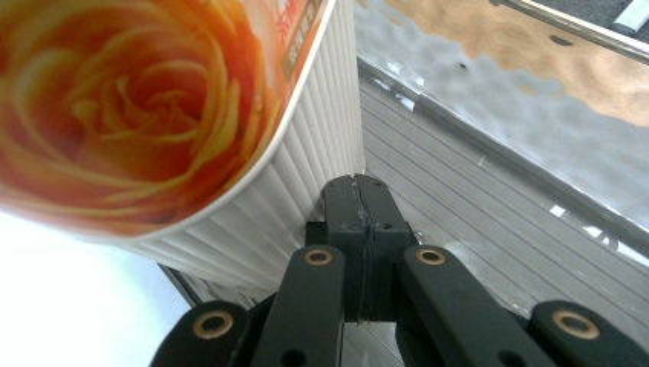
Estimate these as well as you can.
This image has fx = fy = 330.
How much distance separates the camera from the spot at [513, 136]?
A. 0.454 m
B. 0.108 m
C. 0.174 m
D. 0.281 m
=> C
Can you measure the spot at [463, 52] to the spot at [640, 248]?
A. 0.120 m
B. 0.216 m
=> A
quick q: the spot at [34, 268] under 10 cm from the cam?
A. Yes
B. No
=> B
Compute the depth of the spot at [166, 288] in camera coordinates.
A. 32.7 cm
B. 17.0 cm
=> B
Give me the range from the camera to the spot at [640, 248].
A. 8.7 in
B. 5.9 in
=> B
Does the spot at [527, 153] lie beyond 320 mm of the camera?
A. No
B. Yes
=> A
